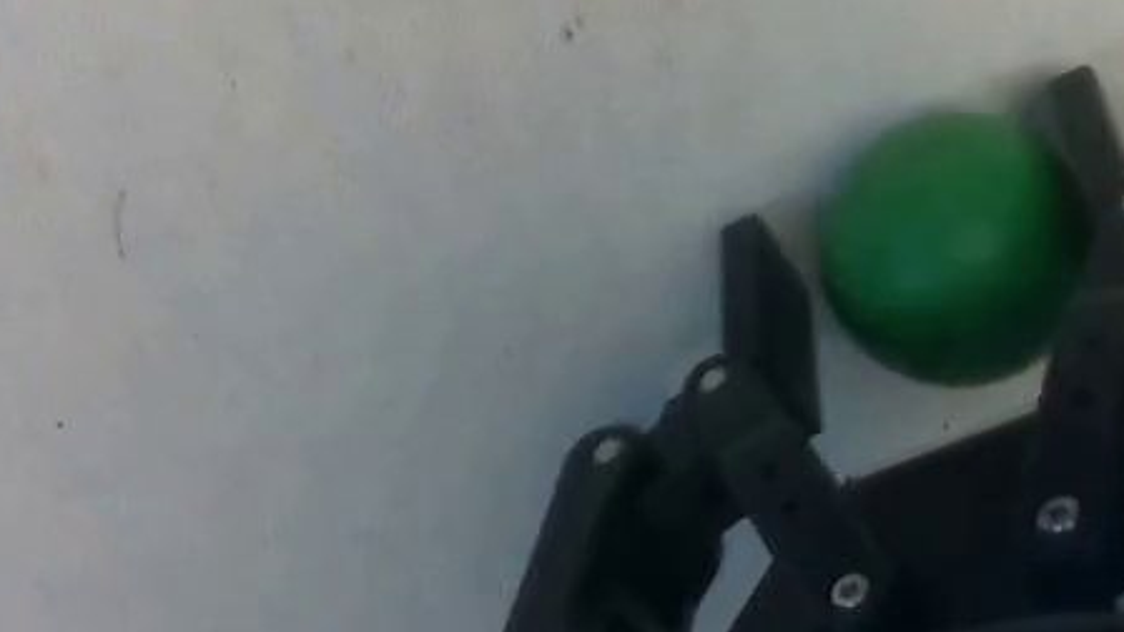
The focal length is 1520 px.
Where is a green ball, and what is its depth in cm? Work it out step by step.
Location: (954, 224)
Opposite edges: (891, 364), (1012, 121)
Apparent size = √((1012 - 891)² + (364 - 121)²) = 271 px
Actual size ≈ 4.1 cm
Depth = focal length × actual size / apparent size = 1520 × 4.1 / 271 = 23.0 cm
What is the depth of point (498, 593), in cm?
31.1
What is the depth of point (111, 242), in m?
0.255
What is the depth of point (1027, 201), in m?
0.227
